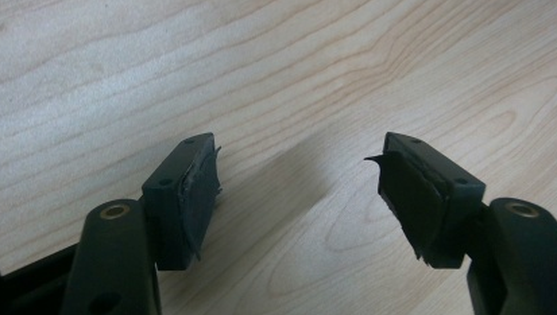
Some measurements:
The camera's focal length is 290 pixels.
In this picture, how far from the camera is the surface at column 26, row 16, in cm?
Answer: 10.1 cm.
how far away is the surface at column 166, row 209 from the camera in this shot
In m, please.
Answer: 0.069 m.
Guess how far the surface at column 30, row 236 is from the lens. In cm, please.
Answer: 9.6 cm.
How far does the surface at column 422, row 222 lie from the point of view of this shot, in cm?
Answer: 7.9 cm.
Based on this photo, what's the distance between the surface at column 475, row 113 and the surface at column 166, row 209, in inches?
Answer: 6.0 in.
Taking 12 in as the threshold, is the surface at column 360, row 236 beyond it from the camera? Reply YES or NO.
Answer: NO.
